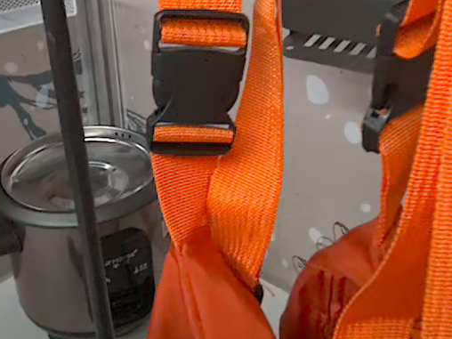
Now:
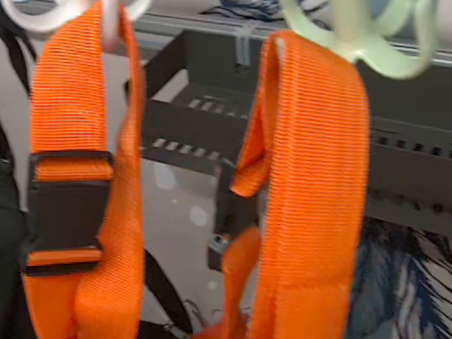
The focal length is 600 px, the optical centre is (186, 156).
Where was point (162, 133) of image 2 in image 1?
[315, 27]
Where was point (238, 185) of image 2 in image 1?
[401, 46]
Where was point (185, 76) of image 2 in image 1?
out of view
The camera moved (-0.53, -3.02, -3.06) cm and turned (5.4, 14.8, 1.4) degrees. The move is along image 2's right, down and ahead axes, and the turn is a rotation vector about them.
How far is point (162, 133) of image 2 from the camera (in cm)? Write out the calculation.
In image 1: (315, 27)
Lens distortion: small, but non-square pixels can throw off triangulation
Depth by eye ≈ 50.5 cm
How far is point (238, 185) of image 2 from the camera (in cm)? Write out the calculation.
In image 1: (401, 46)
Lens distortion: small, but non-square pixels can throw off triangulation
Depth by eye ≈ 28.1 cm
